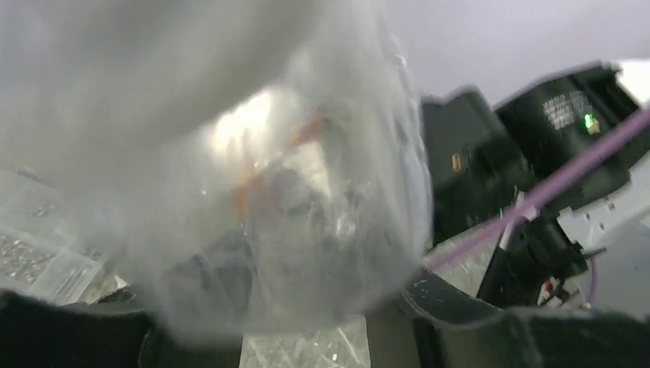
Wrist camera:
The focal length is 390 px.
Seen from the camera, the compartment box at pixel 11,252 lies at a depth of 48 centimetres.
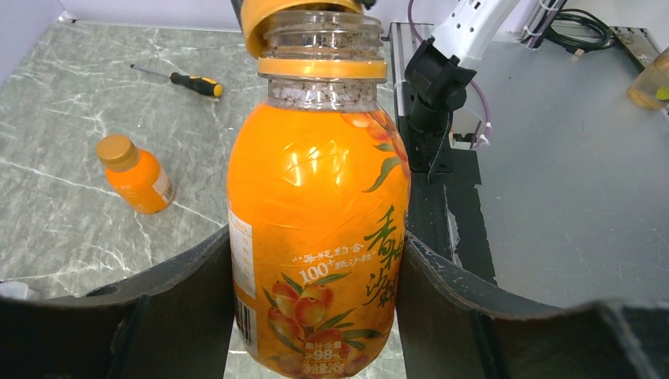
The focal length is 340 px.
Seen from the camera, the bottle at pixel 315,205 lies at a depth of 9 centimetres.
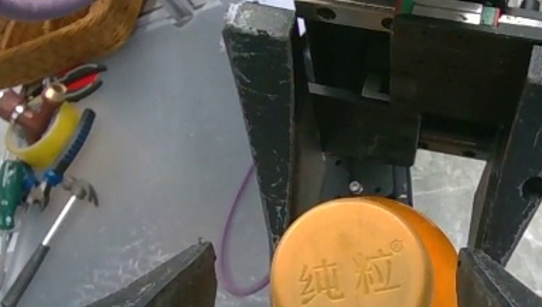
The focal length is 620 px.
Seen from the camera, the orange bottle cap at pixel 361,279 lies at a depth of 14 centimetres.
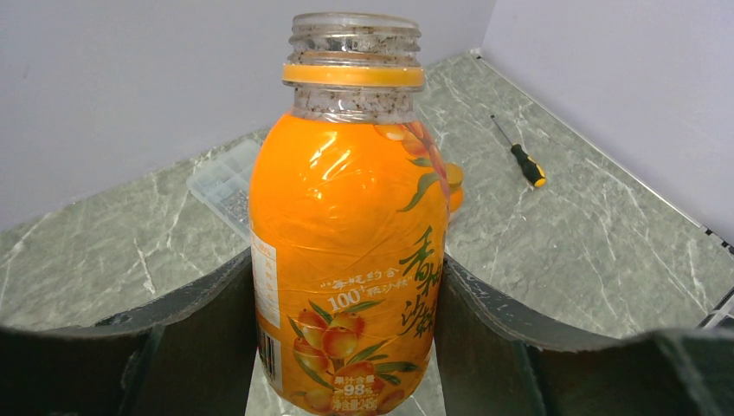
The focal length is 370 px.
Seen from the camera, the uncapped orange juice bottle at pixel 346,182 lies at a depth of 9 centimetres.
